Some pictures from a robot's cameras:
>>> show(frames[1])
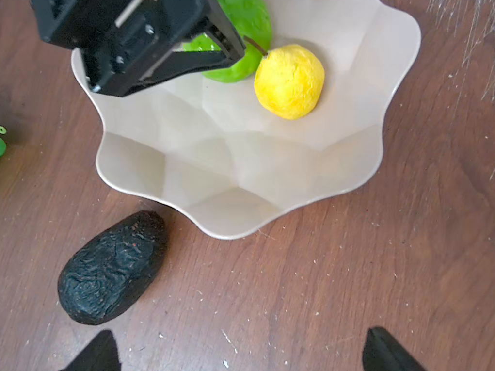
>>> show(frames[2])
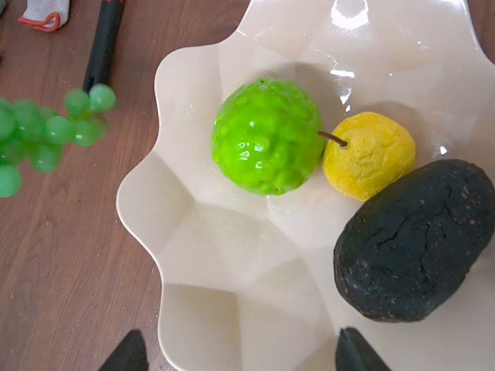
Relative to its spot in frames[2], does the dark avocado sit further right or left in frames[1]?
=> left
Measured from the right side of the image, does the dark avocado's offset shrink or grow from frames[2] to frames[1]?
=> grow
